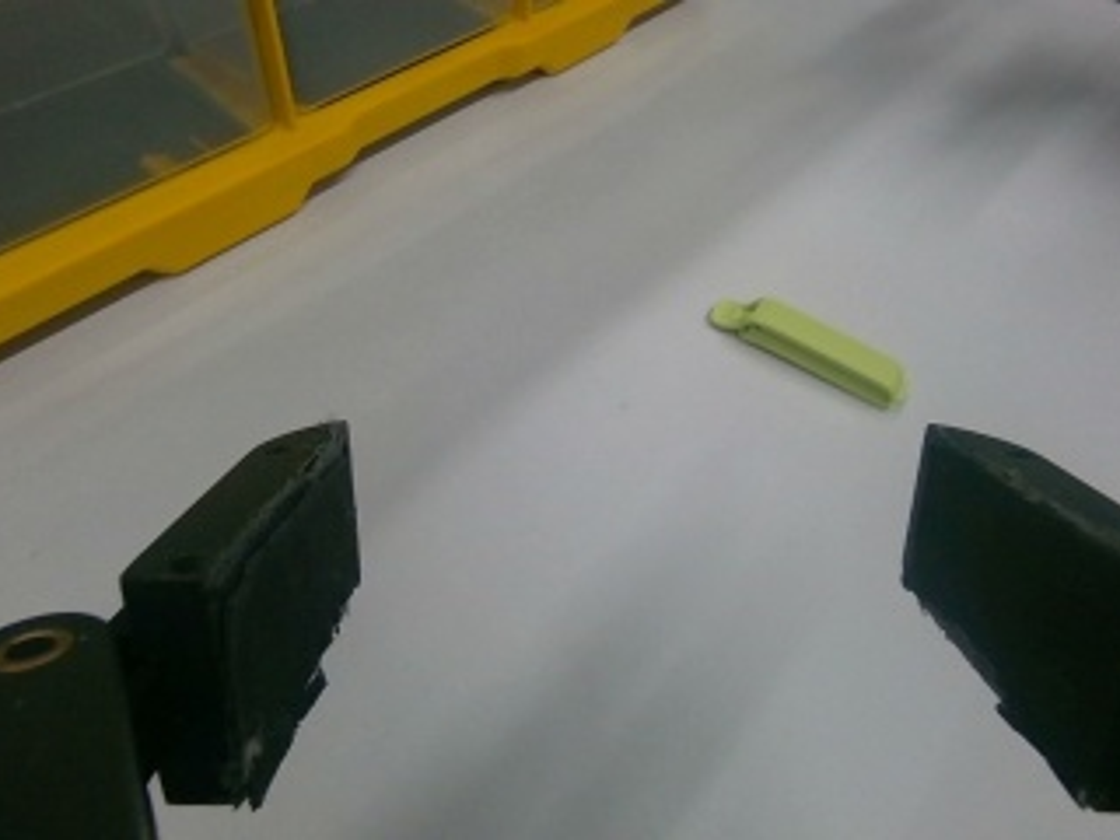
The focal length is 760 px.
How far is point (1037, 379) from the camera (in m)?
0.259
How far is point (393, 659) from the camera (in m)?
0.182
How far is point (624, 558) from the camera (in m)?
0.204
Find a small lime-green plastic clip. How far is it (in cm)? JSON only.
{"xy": [771, 323], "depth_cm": 24.7}
